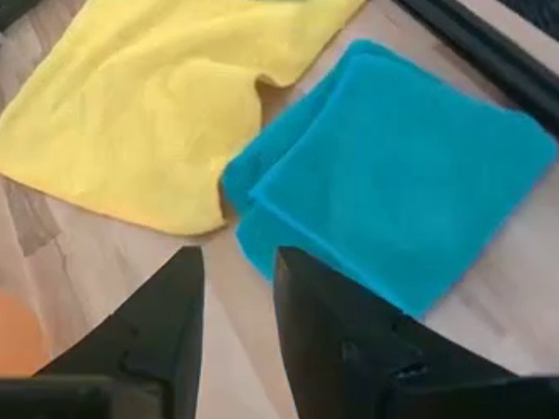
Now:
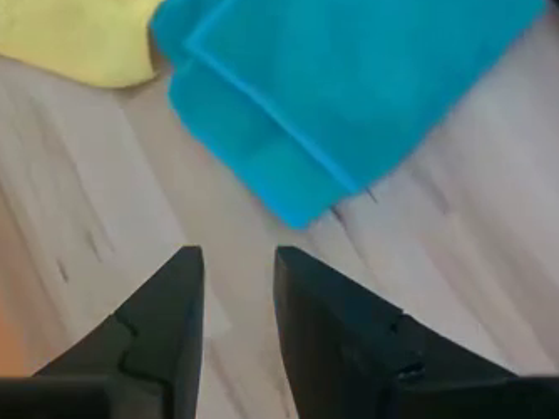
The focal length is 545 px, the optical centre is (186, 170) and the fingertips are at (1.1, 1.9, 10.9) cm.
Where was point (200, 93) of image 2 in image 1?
[263, 235]
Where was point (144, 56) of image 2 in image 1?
[215, 206]
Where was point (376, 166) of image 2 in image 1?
[429, 293]
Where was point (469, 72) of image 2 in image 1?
[501, 209]
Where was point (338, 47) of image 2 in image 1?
[382, 192]
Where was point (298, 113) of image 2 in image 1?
[352, 247]
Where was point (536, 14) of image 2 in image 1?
[551, 158]
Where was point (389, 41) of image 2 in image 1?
[425, 185]
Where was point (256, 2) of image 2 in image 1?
[309, 159]
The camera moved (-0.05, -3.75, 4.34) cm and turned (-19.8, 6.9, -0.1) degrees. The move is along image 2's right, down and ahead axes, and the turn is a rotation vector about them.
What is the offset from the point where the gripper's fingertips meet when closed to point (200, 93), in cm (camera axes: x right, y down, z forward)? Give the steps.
Same point in image 1: (263, 235)
Lens distortion: small
Corrected for the turn = (263, 235) rotated by (19.8, -6.9, 0.1) degrees = (197, 44)
Parallax in y = 44 - 93 = -49 px
Pixels from centre = 44 - 170 = -126 px
Depth = (focal length · move down - pixels from centre · move ahead) / parallax = (545 · (-3.75) - (-126) · 4.34) / (-49) = (-2043.75 - (-546.84)) / (-49) = -1496.91 / (-49) = 30.5 cm
Right of the camera = (x - centre x) · depth / focal length = (200 - 186) · 30.5 / 545 = 0.8 cm
Down from the camera = (y - centre y) · depth / focal length = (93 - 170) · 30.5 / 545 = -4.3 cm
Offset = (right, down, depth) - fingertips = (0.8, -4.3, 30.5) - (1.1, 1.9, 10.9) = (-0.3, -6.2, 19.6) cm
Is that point where the fingertips would close? no
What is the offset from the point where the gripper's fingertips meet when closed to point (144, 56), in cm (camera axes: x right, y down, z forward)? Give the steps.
Same point in image 1: (215, 206)
Lens distortion: small
Corrected for the turn = (215, 206) rotated by (19.8, -6.9, 0.1) degrees = (149, 13)
Parallax in y = 13 - 56 = -43 px
Pixels from centre = 13 - 170 = -157 px
Depth = (focal length · move down - pixels from centre · move ahead) / parallax = (545 · (-3.75) - (-157) · 4.34) / (-43) = (-2043.75 - (-681.38)) / (-43) = -1362.37 / (-43) = 31.7 cm
Right of the camera = (x - centre x) · depth / focal length = (144 - 186) · 31.7 / 545 = -2.4 cm
Down from the camera = (y - centre y) · depth / focal length = (56 - 170) · 31.7 / 545 = -6.6 cm
Offset = (right, down, depth) - fingertips = (-2.4, -6.6, 31.7) - (1.1, 1.9, 10.9) = (-3.5, -8.5, 20.8) cm
Is that point where the fingertips would close? no
